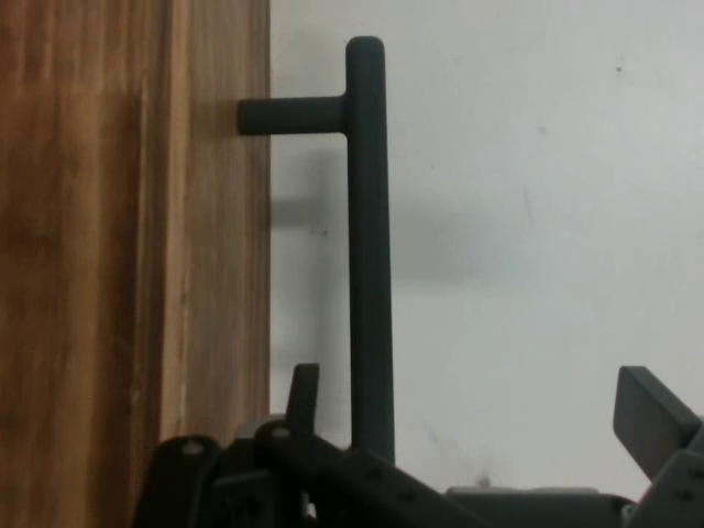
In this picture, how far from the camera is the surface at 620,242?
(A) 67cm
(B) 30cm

B

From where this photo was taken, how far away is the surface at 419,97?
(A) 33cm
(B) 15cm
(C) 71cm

A

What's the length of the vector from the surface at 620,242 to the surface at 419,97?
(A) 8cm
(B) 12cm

B

